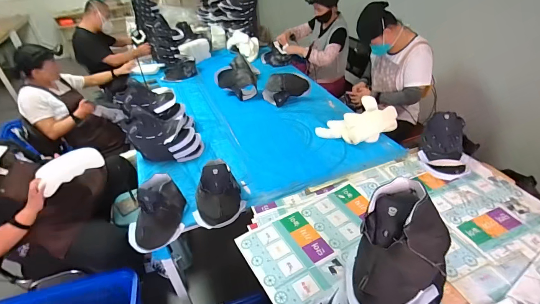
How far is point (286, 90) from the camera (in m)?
1.82
